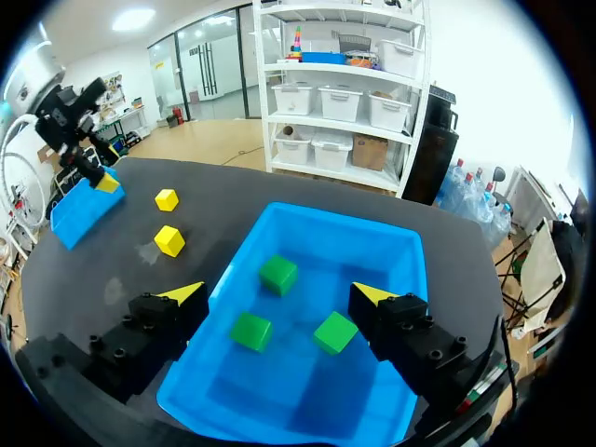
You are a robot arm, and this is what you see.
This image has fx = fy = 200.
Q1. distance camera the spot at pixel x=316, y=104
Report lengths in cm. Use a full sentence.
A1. Seen from the camera, the spot at pixel x=316, y=104 lies at a depth of 135.7 centimeters.

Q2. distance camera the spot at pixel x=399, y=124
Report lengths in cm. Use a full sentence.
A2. Seen from the camera, the spot at pixel x=399, y=124 lies at a depth of 103.1 centimeters.

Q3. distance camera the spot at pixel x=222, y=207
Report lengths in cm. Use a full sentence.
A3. Seen from the camera, the spot at pixel x=222, y=207 lies at a depth of 32.7 centimeters.

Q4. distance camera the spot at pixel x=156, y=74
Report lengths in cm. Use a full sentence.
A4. Seen from the camera, the spot at pixel x=156, y=74 lies at a depth of 244.5 centimeters.

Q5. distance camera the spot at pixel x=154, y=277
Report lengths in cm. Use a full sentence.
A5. Seen from the camera, the spot at pixel x=154, y=277 lies at a depth of 22.3 centimeters.

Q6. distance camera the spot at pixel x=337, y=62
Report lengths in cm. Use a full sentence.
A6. Seen from the camera, the spot at pixel x=337, y=62 lies at a depth of 94.6 centimeters.

